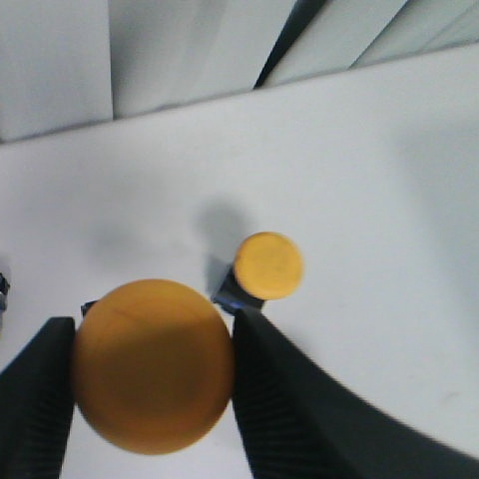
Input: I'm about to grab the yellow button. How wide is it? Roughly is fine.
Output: 35 mm
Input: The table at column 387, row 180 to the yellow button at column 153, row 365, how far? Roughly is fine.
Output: 337 mm
